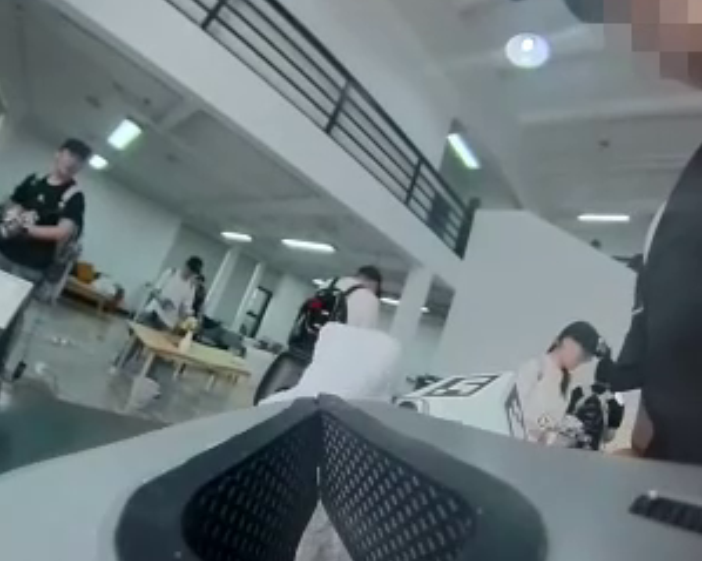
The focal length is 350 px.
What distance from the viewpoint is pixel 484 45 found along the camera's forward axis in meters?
4.600

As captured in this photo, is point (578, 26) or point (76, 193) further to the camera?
point (578, 26)

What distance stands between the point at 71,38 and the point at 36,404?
3.288 meters

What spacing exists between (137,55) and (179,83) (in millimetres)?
379

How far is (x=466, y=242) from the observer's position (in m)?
5.705

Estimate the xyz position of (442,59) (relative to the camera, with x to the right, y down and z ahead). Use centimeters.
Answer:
(146.2, -324.4, 463.1)

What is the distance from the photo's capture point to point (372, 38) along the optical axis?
3.732 m

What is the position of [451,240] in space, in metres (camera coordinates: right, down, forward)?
(1.641, -0.620, 5.670)

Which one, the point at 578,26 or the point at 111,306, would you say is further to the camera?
the point at 111,306

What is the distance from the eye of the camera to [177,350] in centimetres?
312.0

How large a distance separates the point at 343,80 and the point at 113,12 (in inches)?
96.87

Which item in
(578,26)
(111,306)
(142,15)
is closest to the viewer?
(142,15)

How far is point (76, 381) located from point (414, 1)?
6.087 metres

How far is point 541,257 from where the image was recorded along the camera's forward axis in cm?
486.4

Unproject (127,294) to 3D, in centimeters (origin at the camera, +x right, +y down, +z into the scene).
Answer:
(-438.6, 40.1, 622.4)

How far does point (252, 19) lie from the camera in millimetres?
2610

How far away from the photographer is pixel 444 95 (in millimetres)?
4955

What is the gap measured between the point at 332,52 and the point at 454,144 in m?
3.192

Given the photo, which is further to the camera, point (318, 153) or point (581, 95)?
point (581, 95)

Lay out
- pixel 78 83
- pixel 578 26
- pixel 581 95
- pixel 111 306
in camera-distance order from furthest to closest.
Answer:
pixel 111 306, pixel 581 95, pixel 578 26, pixel 78 83

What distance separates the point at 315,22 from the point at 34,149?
17.807 feet

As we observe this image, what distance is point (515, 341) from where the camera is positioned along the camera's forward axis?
4.667 metres

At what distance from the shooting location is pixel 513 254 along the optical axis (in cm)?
511.8
